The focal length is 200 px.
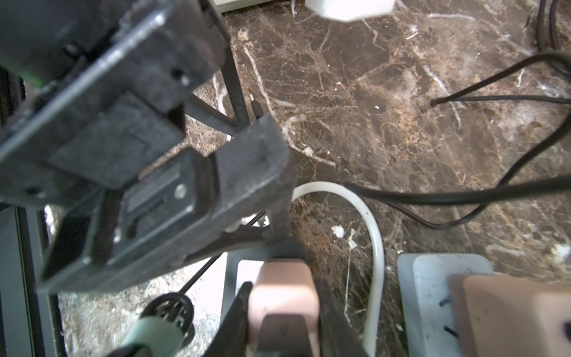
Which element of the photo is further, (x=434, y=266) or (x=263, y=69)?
(x=263, y=69)

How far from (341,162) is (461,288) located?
0.099 meters

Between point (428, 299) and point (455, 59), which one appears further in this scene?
point (455, 59)

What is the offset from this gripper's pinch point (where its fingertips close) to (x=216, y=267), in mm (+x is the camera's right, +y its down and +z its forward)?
(-52, 13, 58)

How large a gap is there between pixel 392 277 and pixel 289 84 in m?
0.170

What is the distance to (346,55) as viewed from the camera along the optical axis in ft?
0.621

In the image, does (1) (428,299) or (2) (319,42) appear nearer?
(1) (428,299)

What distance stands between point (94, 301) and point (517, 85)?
14.96 inches

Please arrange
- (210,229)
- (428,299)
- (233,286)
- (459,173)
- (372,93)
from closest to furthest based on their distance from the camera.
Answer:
(210,229) < (428,299) < (233,286) < (459,173) < (372,93)

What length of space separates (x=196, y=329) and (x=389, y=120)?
0.213 meters

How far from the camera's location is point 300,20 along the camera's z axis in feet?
0.670

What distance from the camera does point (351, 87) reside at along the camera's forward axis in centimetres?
18.0

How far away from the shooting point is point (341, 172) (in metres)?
0.162

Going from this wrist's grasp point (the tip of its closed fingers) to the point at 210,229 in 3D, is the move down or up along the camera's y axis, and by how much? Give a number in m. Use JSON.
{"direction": "up", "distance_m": 0.038}

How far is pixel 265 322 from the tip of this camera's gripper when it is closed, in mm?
30

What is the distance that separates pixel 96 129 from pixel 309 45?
19.9cm

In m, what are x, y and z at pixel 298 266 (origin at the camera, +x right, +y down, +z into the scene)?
(0.007, 0.039, 0.094)

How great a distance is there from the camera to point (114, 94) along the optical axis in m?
0.040

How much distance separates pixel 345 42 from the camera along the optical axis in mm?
193

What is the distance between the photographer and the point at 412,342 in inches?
4.81

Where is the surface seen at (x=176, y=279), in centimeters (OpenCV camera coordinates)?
(-8.2, 7.3, 15.3)

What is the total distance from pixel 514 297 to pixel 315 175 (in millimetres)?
117

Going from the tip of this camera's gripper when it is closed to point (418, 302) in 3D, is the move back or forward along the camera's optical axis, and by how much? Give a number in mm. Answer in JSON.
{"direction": "forward", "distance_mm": 18}

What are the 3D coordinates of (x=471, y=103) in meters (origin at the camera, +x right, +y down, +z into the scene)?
(0.157, -0.057, 0.167)

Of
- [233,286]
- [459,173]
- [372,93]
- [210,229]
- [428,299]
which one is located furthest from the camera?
[372,93]

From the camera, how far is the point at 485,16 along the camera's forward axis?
0.613ft

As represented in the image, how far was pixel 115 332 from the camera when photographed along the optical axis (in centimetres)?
14.8
